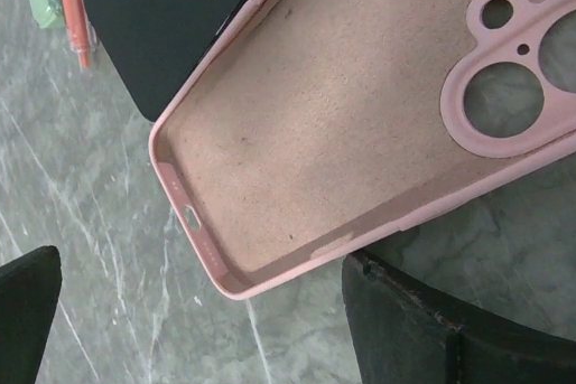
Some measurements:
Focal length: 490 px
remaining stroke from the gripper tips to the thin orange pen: 5 inches
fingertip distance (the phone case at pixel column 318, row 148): 2 inches
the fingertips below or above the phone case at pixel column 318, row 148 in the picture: below
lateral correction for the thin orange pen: left
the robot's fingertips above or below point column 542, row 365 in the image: above
